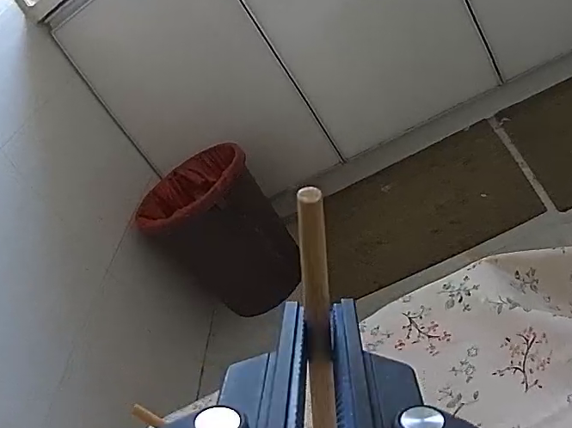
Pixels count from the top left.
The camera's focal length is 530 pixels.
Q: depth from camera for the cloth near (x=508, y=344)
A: 428 millimetres.
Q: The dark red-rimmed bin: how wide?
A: 219 millimetres.
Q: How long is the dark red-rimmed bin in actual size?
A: 366 millimetres.
